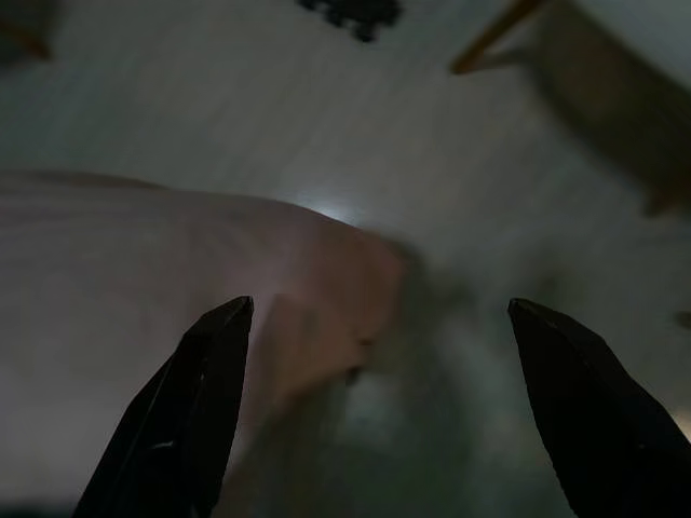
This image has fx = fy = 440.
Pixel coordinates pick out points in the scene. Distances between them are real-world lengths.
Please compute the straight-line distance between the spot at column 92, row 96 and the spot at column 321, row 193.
0.512 m.
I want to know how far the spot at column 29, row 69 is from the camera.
0.853 m.
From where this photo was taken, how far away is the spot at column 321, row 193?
0.767 m.
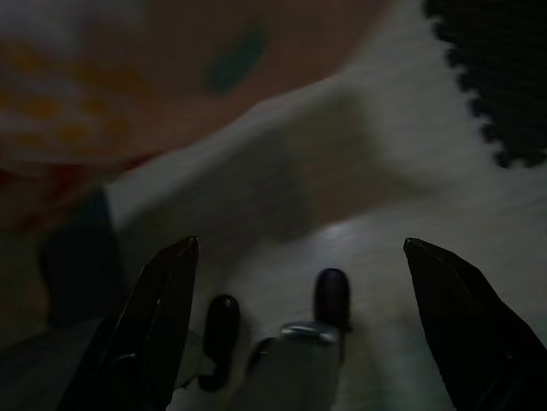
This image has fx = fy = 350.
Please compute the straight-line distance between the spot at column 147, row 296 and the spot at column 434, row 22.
0.839 m.
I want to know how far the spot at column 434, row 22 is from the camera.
0.722 m.
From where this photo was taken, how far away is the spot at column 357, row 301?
0.668 m.
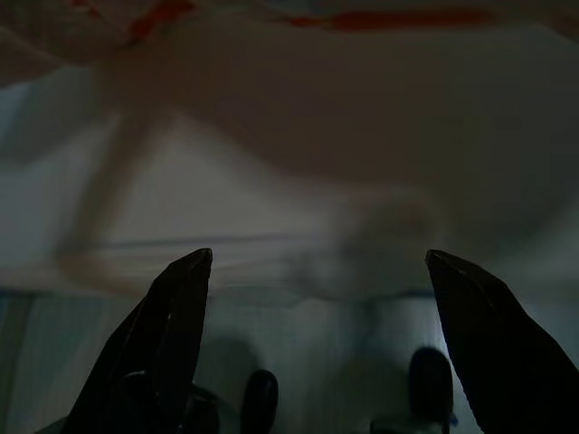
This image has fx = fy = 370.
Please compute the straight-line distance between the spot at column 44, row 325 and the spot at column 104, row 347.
0.785 m.
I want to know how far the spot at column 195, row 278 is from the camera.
0.099 m.
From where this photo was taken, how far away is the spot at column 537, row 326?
0.076 m.
